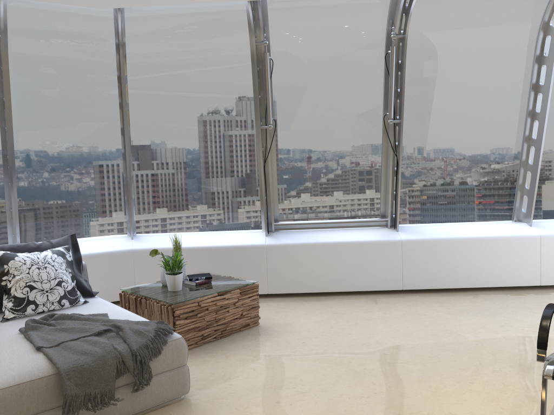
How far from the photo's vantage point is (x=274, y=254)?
5.49m

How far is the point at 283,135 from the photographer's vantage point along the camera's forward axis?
18.3 feet

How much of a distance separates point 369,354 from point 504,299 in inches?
86.1

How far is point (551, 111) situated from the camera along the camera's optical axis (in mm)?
5407

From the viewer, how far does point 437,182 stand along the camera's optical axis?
5734mm

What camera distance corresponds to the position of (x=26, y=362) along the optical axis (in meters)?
2.66

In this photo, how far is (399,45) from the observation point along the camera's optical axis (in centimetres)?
512

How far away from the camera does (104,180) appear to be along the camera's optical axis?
18.6ft

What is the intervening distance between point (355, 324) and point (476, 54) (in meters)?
3.19

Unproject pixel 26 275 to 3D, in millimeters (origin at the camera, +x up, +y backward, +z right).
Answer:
(-510, -3607, -1885)

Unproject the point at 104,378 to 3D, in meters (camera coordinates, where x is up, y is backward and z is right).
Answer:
(-0.95, -2.67, -0.96)

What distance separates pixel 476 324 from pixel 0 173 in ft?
16.5

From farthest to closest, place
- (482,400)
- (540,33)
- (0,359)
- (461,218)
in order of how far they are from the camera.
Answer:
(461,218)
(540,33)
(482,400)
(0,359)

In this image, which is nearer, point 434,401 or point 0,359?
point 0,359

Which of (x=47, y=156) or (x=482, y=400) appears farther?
(x=47, y=156)

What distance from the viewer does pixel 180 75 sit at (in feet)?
17.6

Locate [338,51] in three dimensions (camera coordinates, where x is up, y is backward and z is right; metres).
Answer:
(1.70, -5.23, 0.67)

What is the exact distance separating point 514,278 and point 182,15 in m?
4.62

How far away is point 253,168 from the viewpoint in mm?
5729

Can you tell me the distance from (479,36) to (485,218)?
2133mm

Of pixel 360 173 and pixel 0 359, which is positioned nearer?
pixel 0 359

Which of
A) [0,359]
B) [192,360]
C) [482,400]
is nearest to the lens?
[0,359]

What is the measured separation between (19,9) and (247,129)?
2.53 meters
